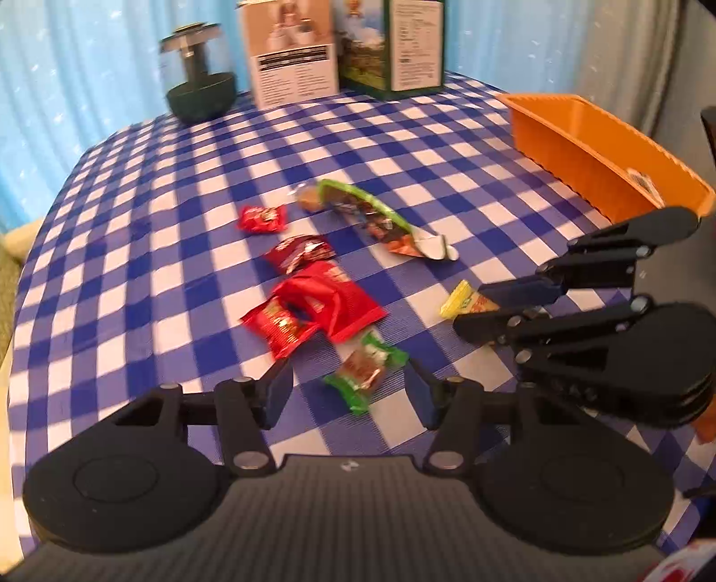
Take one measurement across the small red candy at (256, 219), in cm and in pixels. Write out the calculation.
Real size ≈ 3.9 cm
Edges: (238, 220), (286, 218)
Apparent size = √((286 − 238)² + (220 − 218)²) = 48 px
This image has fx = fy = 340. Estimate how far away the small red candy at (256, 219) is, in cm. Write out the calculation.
Depth = focal length × real size ÷ apparent size = 340 × 3.9 ÷ 48 = 27.6 cm
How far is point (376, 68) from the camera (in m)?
0.43
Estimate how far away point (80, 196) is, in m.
0.34
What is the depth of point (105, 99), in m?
0.59
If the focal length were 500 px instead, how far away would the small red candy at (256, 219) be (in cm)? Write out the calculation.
Depth = focal length × real size ÷ apparent size = 500 × 3.9 ÷ 48 = 40.6 cm
